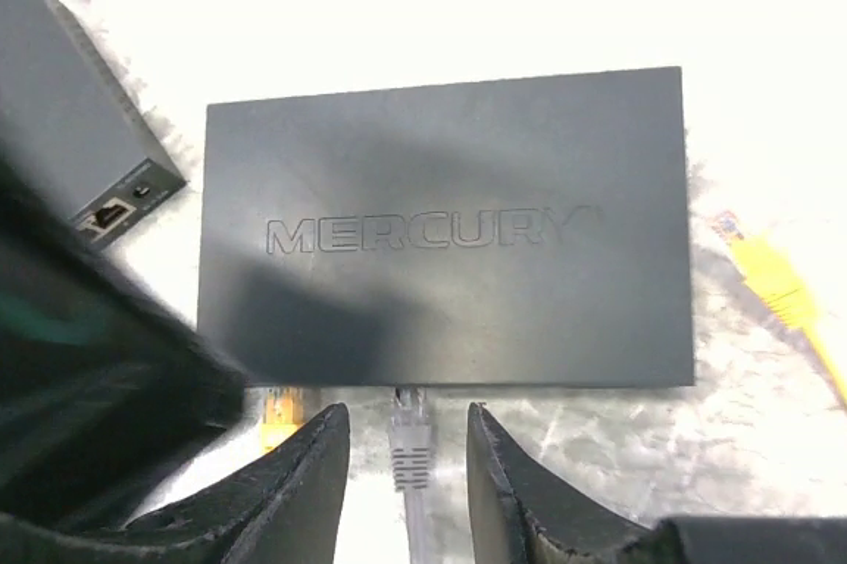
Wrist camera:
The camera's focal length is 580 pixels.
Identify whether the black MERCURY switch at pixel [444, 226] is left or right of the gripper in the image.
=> right
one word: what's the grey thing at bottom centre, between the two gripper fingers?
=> Plug
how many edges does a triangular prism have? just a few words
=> nine edges
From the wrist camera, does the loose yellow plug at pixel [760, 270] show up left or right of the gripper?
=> right
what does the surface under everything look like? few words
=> white and grey, marble-like
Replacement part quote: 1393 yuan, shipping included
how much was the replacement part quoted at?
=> It was quoted at 1393 yuan.
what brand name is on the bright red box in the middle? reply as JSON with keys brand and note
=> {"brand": "MERCURY", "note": "the box is dark grey or black, not red"}
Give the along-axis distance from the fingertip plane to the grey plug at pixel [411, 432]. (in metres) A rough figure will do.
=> 0.02
